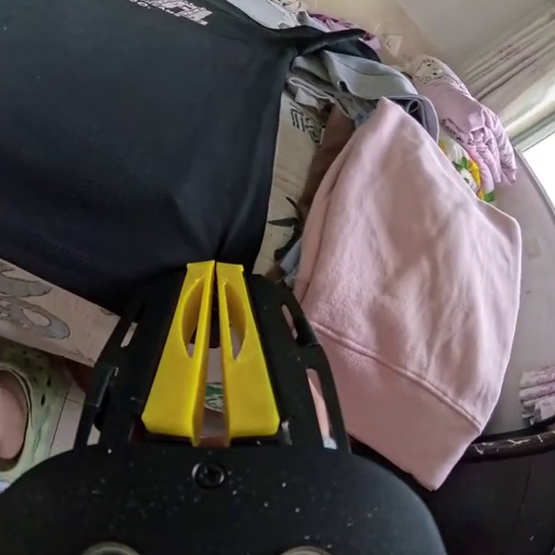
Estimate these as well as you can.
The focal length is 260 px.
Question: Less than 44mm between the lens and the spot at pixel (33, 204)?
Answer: no

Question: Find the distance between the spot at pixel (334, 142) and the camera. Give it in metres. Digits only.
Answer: 0.341

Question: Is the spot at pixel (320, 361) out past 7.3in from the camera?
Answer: no

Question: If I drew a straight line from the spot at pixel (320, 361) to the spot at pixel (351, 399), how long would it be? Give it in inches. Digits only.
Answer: 6.3

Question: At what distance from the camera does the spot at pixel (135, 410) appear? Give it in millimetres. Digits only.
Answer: 55

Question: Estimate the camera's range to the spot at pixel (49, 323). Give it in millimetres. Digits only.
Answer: 145

